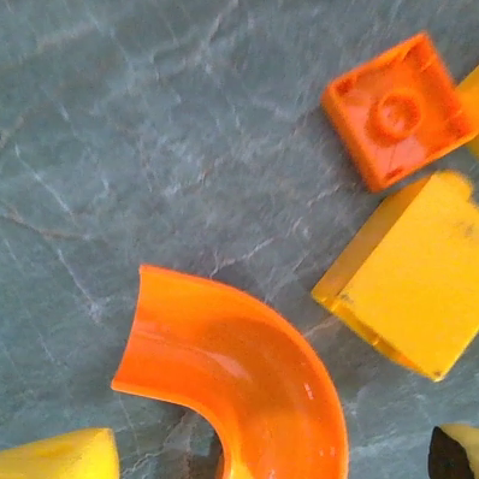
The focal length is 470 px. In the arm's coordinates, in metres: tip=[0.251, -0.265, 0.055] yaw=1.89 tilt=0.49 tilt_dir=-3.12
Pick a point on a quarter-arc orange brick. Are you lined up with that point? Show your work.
Quarter-arc orange brick: at (243, 389)
Where the gripper would land: (250, 407)
Offset right in the image ≈ -0.002 m
Offset up in the image ≈ 0.005 m
Image right, in the arm's axes = (cos(yaw), sin(yaw)) = (cos(1.89), sin(1.89)) = (-0.314, 0.949)
Image up, in the arm's axes = (-sin(yaw), cos(yaw)) = (-0.949, -0.314)
Move = offset right × image right + offset up × image up = -0.002 × (-0.314, 0.949) + 0.005 × (-0.949, -0.314) = (-0.004, -0.003) m
New position = tip + move = (0.251, -0.265) + (-0.004, -0.003) = (0.247, -0.268) m
Distance to move = √((-0.004)² + (-0.003)²) = 0.005 m
Lined up (within 0.02 m)? 0.005 < 0.02, so yes
